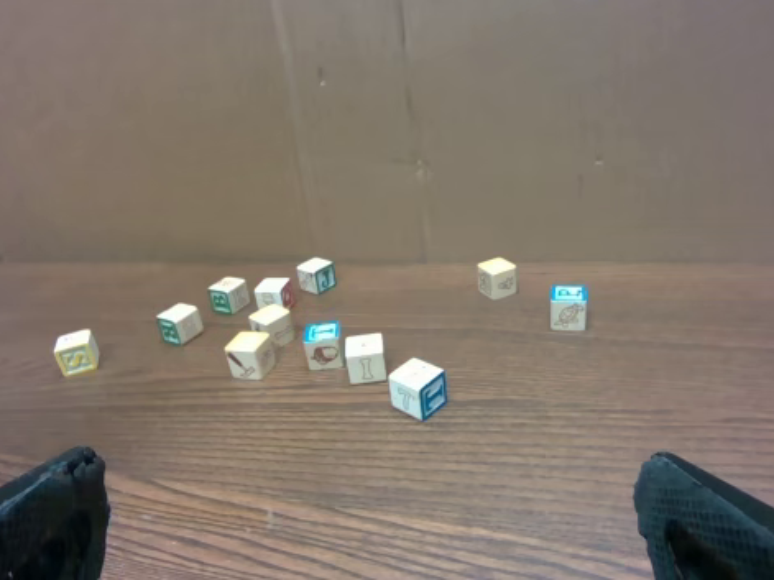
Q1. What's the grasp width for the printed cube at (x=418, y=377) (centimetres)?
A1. 4.6 centimetres

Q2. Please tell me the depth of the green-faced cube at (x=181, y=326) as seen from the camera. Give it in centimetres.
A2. 53.6 centimetres

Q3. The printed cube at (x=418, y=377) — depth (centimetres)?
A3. 39.0 centimetres

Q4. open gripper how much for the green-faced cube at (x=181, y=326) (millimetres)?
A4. 42 millimetres

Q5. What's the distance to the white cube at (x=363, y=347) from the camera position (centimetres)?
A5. 43.8 centimetres

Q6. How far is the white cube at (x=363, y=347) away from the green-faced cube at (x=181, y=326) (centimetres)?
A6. 21.1 centimetres

